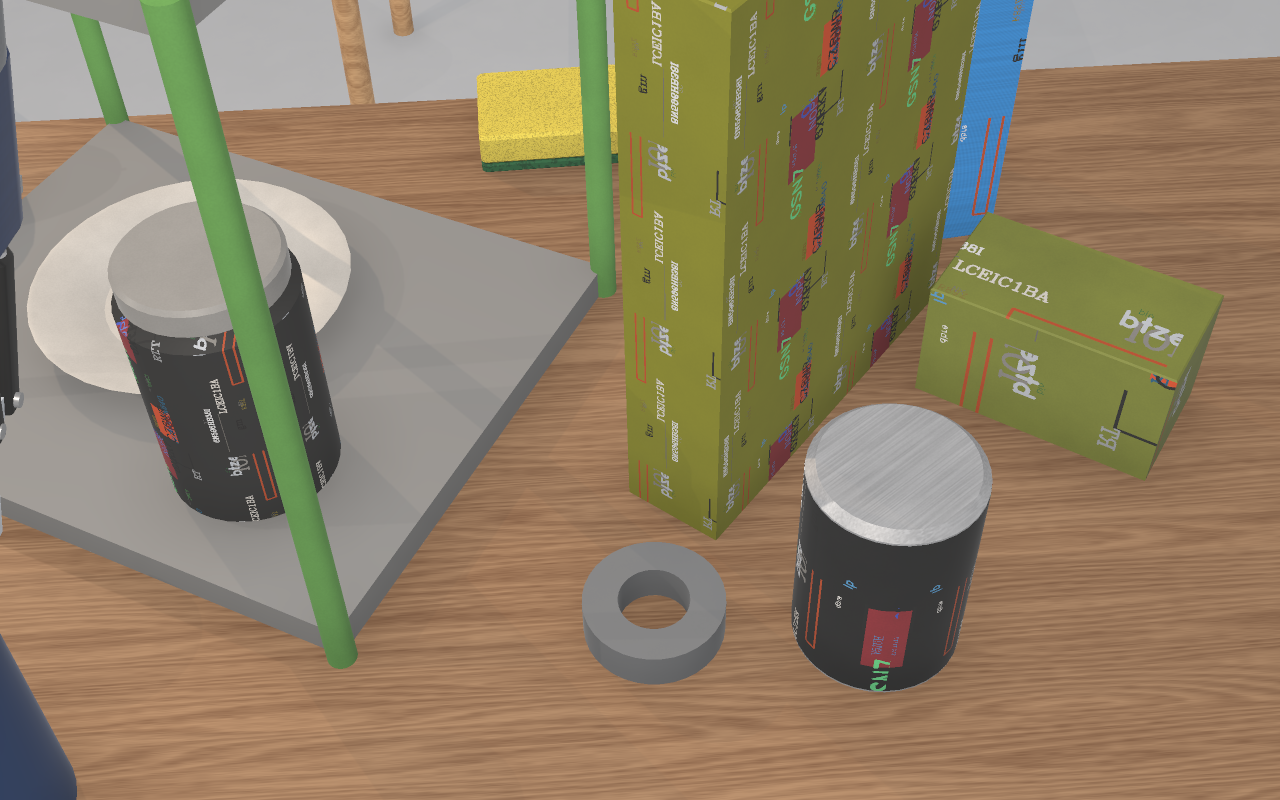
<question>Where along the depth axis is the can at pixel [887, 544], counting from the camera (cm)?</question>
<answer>60.2 centimetres</answer>
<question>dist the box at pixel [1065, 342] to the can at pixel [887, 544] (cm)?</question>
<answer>18.2 centimetres</answer>
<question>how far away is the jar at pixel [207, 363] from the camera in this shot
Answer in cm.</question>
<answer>64.7 centimetres</answer>
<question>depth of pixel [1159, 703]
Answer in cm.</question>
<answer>67.3 centimetres</answer>
